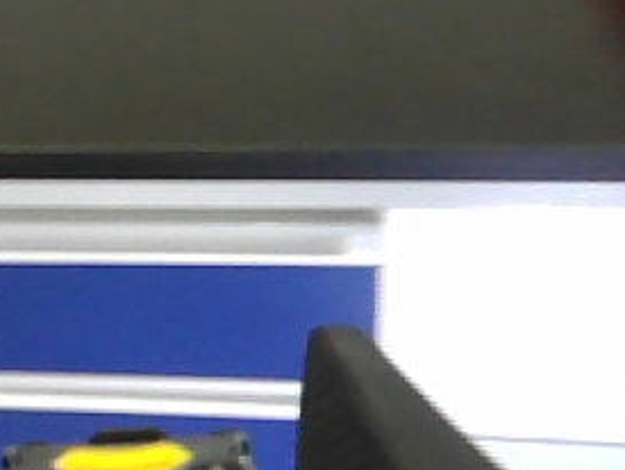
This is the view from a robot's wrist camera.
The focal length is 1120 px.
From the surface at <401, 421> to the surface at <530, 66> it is 624 millimetres.
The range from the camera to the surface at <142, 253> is 717 millimetres.
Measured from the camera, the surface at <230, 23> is 684 millimetres away.
